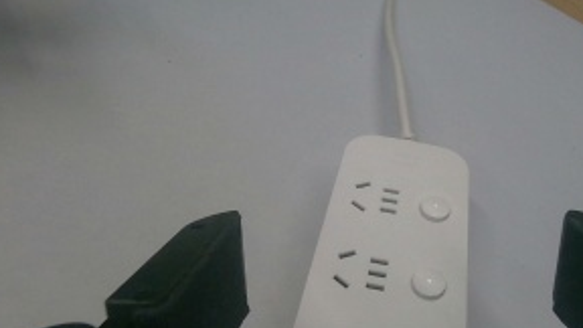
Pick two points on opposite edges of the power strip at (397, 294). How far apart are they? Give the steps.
Real size ≈ 6.7 cm
Opposite edges: (305, 293), (467, 295)
Size in pixels = √((467 − 305)² + (295 − 293)²) = 162 px
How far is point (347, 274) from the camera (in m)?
0.185
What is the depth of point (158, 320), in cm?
6.4
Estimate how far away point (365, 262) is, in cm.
18.9
